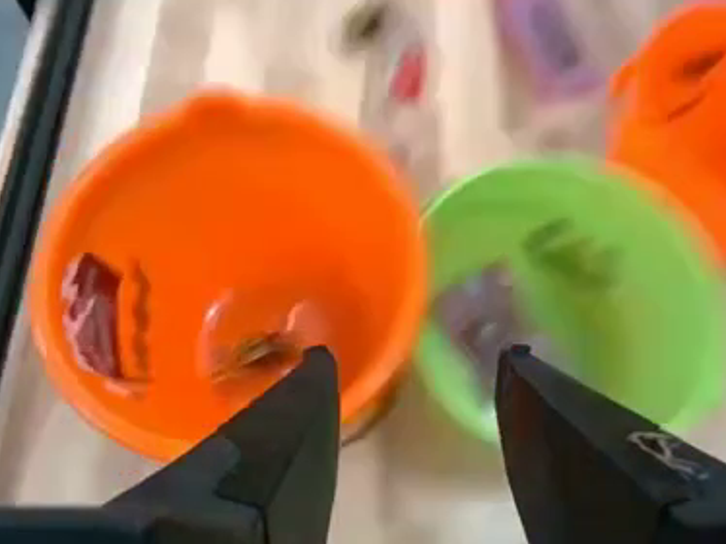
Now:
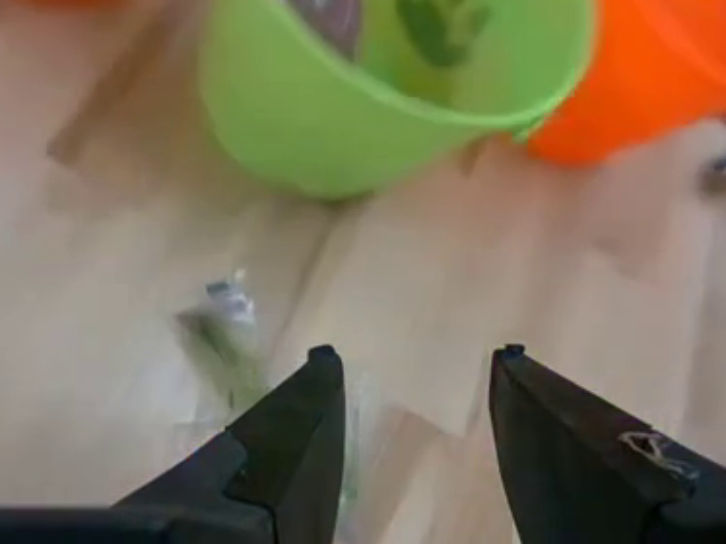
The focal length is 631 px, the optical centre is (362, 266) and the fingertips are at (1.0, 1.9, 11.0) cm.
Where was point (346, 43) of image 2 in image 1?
[506, 306]
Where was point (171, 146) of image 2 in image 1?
[443, 459]
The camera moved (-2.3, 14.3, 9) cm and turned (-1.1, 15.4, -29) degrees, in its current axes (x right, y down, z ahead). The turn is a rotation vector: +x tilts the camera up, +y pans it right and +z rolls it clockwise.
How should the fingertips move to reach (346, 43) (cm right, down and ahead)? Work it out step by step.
Match in image 1: (506, 306)
Lens distortion: small
Corrected for the turn = (506, 306) rotated by (1.1, -15.4, 29) degrees = (307, 315)
Shift in y = 315 - 43 = 272 px
Pixels from centre = 315 - 266 = 49 px
Depth = (focal length * move down - pixels from centre * move ahead) / shift = (631 * 14.3 - 49 * 9) / 272 = (9023.3 - 441) / 272 = 8582.3 / 272 = 31.6 cm
Right of the camera = (x - centre x) * depth / focal length = (346 - 362) * 31.6 / 631 = -0.8 cm
Down from the camera = (y - centre y) * depth / focal length = (43 - 266) * 31.6 / 631 = -11.2 cm
From the fingertips = (right, down, depth) - fingertips = (-0.8, -11.2, 31.6) - (1.0, 1.9, 11.0) = (-1.8, -13.1, 20.6) cm
Between the fingers? no
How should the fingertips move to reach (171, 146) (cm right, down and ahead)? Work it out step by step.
Match in image 1: (443, 459)
Lens distortion: small
Corrected for the turn = (443, 459) rotated by (1.1, -15.4, 29) degrees = (177, 423)
Shift in y = 423 - 146 = 277 px
Pixels from centre = 423 - 266 = 157 px
Depth = (focal length * move down - pixels from centre * move ahead) / shift = (631 * 14.3 - 157 * 9) / 277 = (9023.3 - 1413) / 277 = 7610.3 / 277 = 27.5 cm
Right of the camera = (x - centre x) * depth / focal length = (171 - 362) * 27.5 / 631 = -8.3 cm
Down from the camera = (y - centre y) * depth / focal length = (146 - 266) * 27.5 / 631 = -5.2 cm
From the fingertips = (right, down, depth) - fingertips = (-8.3, -5.2, 27.5) - (1.0, 1.9, 11.0) = (-9.3, -7.1, 16.5) cm
Between the fingers? no
